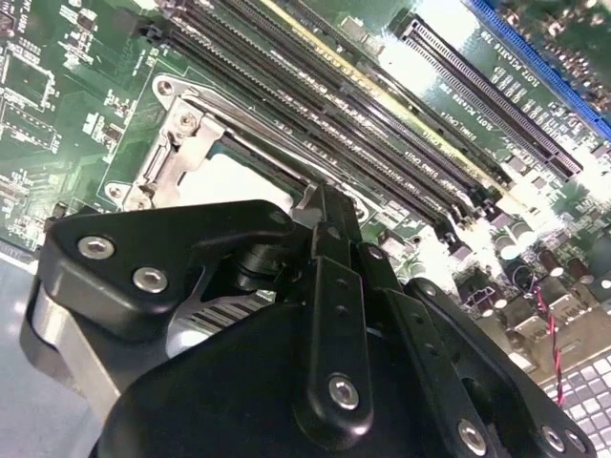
So is the cpu near (234, 182) further from the camera than 9 cm, would you say?
(A) Yes
(B) No
Answer: (A) Yes
How far into the scene is point (355, 176), counting from the camera?
(A) 63 cm
(B) 16 cm
(C) 32 cm
Answer: (B) 16 cm
camera to point (498, 176) distance pls
(A) 122 cm
(B) 15 cm
(C) 30 cm
(D) 60 cm
Answer: (B) 15 cm
How much distance separates the camera from point (404, 277)?
(A) 19 cm
(B) 11 cm
Answer: (A) 19 cm
the camera and point (498, 187) more than 30 cm apart?
(A) No
(B) Yes
Answer: (A) No
Identify the one closer to the camera: point (568, 191) or point (179, 56).
(A) point (179, 56)
(B) point (568, 191)
Answer: (A) point (179, 56)
what depth is point (205, 289) at
(A) 10 cm
(B) 17 cm
(C) 27 cm
(D) 6 cm
Answer: (A) 10 cm
